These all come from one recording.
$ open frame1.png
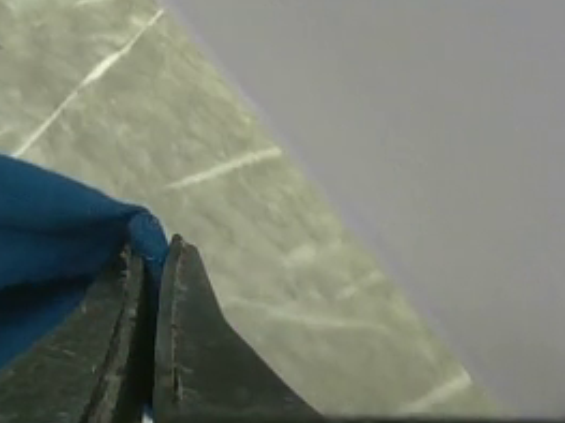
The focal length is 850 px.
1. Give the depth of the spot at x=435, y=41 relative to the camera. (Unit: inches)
12.9 in
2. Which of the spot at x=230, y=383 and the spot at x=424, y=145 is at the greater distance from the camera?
the spot at x=424, y=145
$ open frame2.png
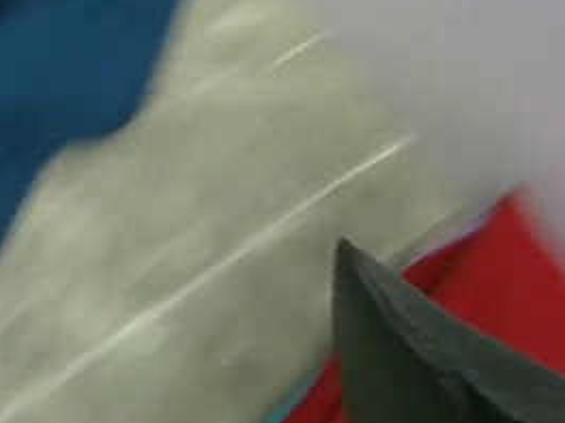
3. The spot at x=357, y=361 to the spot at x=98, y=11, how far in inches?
9.5 in
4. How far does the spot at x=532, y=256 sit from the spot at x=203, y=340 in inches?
5.7 in
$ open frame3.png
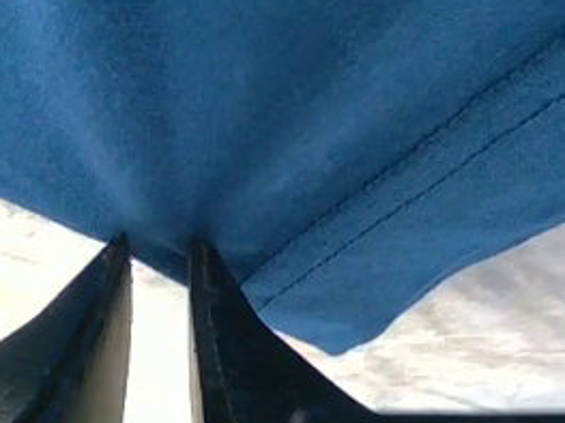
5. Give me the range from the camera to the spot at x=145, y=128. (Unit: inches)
4.7 in
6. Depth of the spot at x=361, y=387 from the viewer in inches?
7.9 in
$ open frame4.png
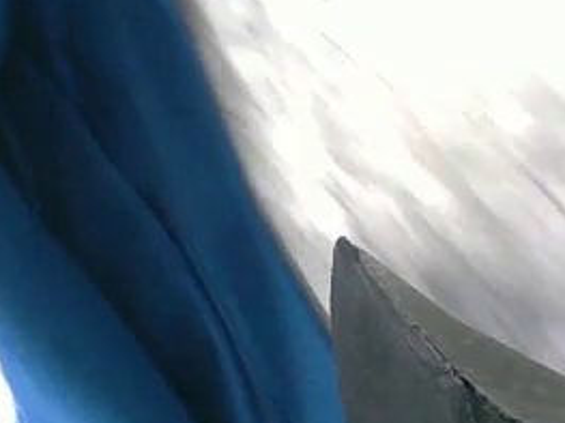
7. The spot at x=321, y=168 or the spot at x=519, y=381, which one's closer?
the spot at x=519, y=381
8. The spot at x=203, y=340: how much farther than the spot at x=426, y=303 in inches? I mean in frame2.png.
9.8 in
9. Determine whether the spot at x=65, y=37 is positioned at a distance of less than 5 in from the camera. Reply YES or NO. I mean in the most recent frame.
NO
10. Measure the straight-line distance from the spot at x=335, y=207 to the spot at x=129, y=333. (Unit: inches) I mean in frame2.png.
4.5 in
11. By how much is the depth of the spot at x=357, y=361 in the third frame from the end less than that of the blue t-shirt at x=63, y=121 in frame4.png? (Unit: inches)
3.0 in
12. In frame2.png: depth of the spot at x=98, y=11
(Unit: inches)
13.0 in
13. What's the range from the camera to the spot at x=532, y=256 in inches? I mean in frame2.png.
14.6 in
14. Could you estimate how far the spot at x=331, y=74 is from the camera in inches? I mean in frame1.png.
14.7 in
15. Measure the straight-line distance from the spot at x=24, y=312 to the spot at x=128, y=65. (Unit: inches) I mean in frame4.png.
2.4 in
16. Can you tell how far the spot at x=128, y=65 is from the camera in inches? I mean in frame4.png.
7.7 in
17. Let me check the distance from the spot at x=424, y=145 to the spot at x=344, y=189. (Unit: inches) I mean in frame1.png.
2.5 in
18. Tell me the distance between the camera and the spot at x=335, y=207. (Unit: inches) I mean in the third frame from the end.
15.7 in
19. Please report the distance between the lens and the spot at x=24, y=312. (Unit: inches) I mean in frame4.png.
7.0 in
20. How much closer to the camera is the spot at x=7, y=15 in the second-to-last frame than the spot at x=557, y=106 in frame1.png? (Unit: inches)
8.0 in
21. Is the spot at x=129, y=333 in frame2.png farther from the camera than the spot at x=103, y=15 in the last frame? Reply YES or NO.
YES
